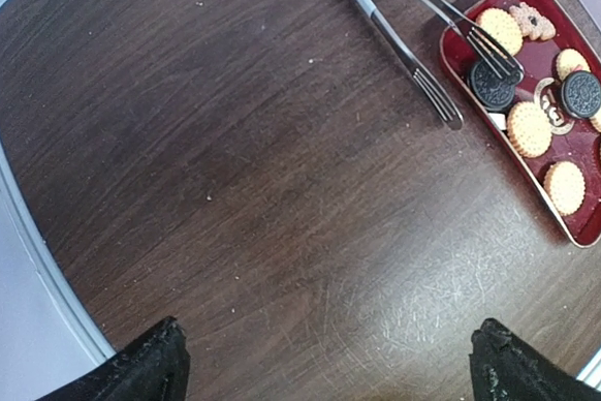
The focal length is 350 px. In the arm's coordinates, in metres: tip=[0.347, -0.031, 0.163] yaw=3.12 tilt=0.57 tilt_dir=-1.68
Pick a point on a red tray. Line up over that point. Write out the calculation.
Red tray: pixel (577, 147)
Where the gripper would land: (315, 266)
Error right in the picture ≈ 0.253 m
Error up in the picture ≈ 0.096 m
Picture right, in the arm's axes = (cos(yaw), sin(yaw)) = (cos(3.12), sin(3.12)) = (-1.000, 0.022)
Picture up, in the arm's axes = (-sin(yaw), cos(yaw)) = (-0.022, -1.000)
Move = error right × picture right + error up × picture up = 0.253 × (-1.000, 0.022) + 0.096 × (-0.022, -1.000) = (-0.255, -0.090) m
Target = tip + move = (0.347, -0.031) + (-0.255, -0.090) = (0.092, -0.121) m
Length of the move = √((-0.255)² + (-0.090)²) = 0.270 m
Already lined up (within 0.02 m)? 0.270 ≥ 0.02, so no
